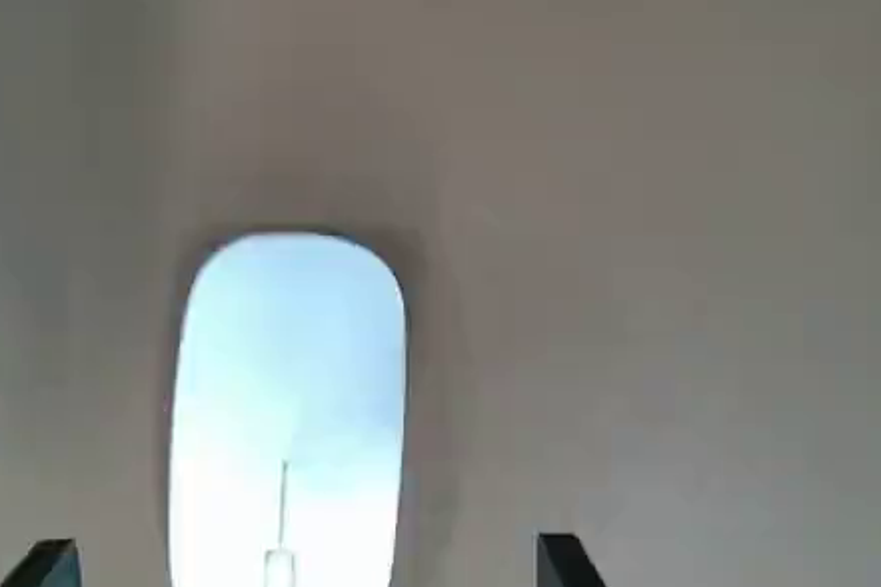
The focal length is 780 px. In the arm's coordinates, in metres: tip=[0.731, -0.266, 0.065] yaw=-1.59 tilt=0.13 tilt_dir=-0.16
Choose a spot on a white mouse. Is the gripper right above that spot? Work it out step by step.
White mouse: at (290, 440)
Where the gripper would land: (322, 485)
Error right in the image ≈ -0.008 m
Error up in the image ≈ 0.012 m
Image right, in the arm's axes = (cos(yaw), sin(yaw)) = (cos(-1.59), sin(-1.59)) = (-0.019, -1.000)
Image up, in the arm's axes = (-sin(yaw), cos(yaw)) = (1.000, -0.019)
Move = error right × image right + error up × image up = -0.008 × (-0.019, -1.000) + 0.012 × (1.000, -0.019) = (0.012, 0.008) m
Goal = tip + move = (0.731, -0.266) + (0.012, 0.008) = (0.743, -0.258) m
Length of the move = √(0.012² + 0.008²) = 0.014 m
Lined up (within 0.02 m)? 0.014 < 0.02, so yes
